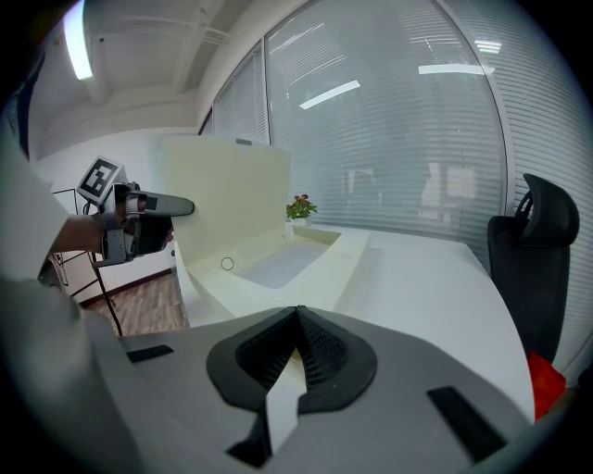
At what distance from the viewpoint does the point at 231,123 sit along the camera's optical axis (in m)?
1.018

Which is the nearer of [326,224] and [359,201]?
[359,201]

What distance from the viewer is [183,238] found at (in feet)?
0.672

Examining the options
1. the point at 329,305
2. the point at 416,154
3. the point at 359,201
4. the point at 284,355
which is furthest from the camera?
the point at 359,201

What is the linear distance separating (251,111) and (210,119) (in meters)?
1.330

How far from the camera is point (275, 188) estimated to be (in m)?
0.337

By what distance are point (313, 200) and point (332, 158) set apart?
0.715 ft

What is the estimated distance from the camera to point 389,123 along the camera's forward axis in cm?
36.6

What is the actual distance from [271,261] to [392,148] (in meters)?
0.555

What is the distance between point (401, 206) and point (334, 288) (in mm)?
474

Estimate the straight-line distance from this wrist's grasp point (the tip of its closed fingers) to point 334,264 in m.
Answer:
0.106

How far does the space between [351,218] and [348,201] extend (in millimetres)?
77

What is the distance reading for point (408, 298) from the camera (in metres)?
0.174

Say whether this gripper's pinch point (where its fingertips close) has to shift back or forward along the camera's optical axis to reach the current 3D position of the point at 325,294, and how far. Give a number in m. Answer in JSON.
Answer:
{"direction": "forward", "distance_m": 0.034}

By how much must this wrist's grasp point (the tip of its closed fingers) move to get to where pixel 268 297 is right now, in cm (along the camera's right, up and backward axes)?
(-2.6, -1.2, -3.5)

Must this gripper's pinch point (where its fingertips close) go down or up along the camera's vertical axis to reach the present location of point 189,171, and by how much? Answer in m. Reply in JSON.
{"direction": "up", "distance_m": 0.160}

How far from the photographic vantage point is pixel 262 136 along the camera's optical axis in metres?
0.796

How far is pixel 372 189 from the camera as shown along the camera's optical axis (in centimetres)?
49.2

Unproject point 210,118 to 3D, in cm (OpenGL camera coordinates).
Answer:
(-124.8, 168.3, -143.5)

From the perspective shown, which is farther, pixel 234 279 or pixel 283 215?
pixel 283 215

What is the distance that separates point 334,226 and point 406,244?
0.337 meters

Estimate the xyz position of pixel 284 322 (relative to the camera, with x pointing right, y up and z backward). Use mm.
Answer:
(-10, -60, -88)

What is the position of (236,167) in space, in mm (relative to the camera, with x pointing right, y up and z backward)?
(-120, 136, -242)

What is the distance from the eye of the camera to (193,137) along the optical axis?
6.53 inches

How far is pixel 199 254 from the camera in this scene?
23.5cm

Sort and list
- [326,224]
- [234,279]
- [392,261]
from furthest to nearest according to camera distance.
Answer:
[326,224]
[392,261]
[234,279]

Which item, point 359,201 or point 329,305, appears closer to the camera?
point 329,305
